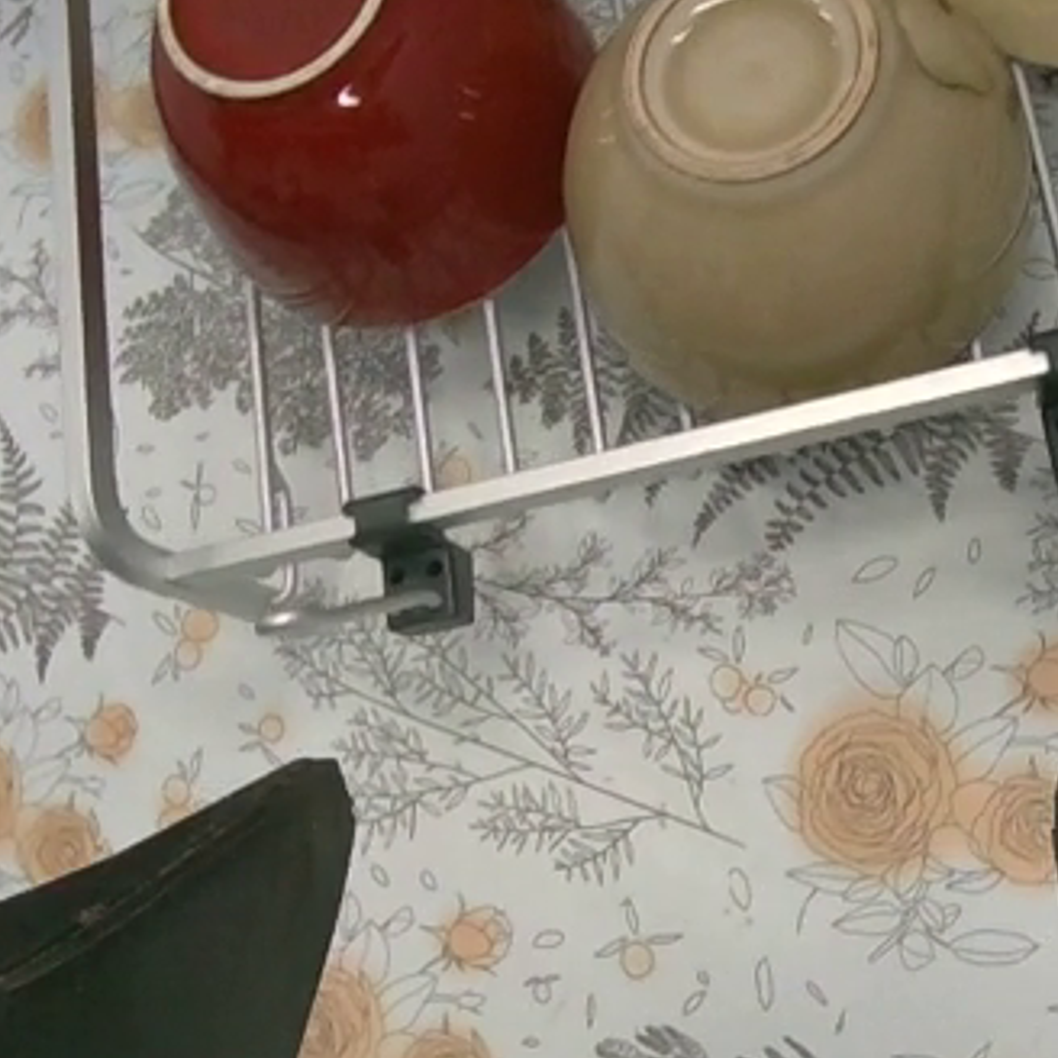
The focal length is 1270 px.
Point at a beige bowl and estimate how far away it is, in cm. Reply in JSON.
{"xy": [798, 172], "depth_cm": 24.9}
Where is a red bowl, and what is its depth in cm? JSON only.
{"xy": [369, 59], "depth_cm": 28.3}
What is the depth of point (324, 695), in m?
0.373
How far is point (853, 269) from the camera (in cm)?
26.2
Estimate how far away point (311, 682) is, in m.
0.375
